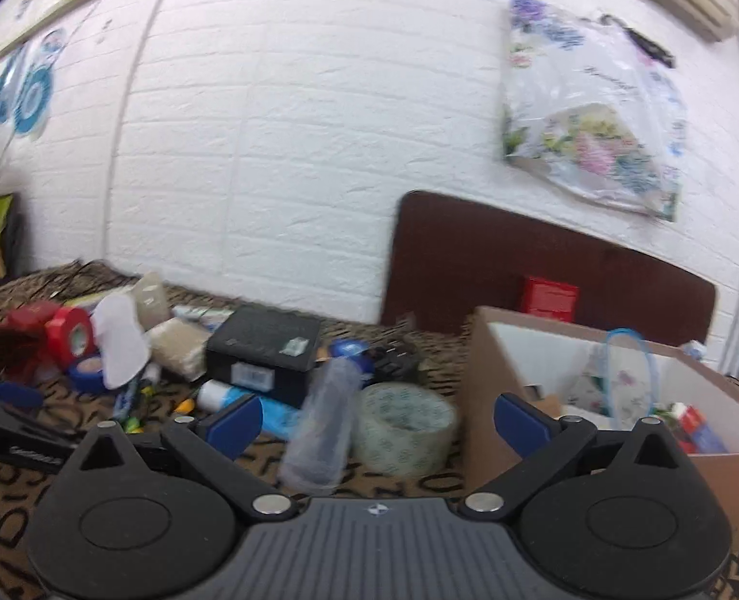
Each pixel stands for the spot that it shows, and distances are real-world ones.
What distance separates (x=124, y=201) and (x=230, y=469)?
792 millimetres

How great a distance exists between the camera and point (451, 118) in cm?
58.5

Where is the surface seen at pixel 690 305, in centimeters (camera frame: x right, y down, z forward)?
(76.5, 0.1, 60.7)

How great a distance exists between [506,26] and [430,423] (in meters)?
0.730

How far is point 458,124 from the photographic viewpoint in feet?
1.929

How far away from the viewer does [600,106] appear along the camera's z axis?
19.20 inches

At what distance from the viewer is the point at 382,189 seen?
0.619 metres

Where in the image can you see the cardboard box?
(480, 385)

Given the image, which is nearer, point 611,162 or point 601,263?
point 611,162

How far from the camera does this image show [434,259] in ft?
2.064

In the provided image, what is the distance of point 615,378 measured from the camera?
313mm

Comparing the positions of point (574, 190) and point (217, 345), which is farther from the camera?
point (574, 190)

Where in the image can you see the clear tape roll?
[403, 428]

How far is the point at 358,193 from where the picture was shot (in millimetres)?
622

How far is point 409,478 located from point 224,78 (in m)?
0.729

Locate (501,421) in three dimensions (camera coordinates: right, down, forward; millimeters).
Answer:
(45, 42, 114)

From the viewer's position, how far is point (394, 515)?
5.2 cm

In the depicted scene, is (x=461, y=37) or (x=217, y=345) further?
(x=461, y=37)

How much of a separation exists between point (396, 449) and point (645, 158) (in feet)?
2.298
